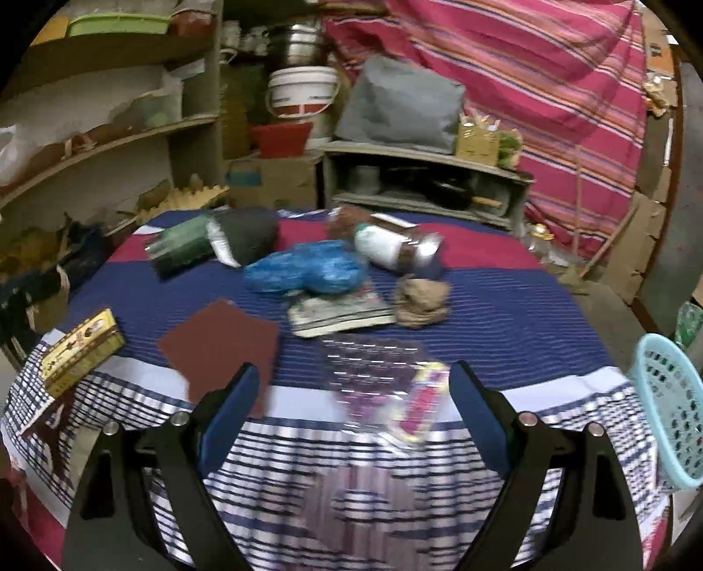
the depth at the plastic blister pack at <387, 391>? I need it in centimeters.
17.8 cm.
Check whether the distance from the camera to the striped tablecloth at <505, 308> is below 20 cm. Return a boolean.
False
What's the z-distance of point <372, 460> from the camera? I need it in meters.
The camera is 0.144 m from point <372, 460>.
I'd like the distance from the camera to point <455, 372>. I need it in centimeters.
Estimated at 10.5 cm.
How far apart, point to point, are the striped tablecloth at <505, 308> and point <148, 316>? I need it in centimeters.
It's about 39.2 cm.
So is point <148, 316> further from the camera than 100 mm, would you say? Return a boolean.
True
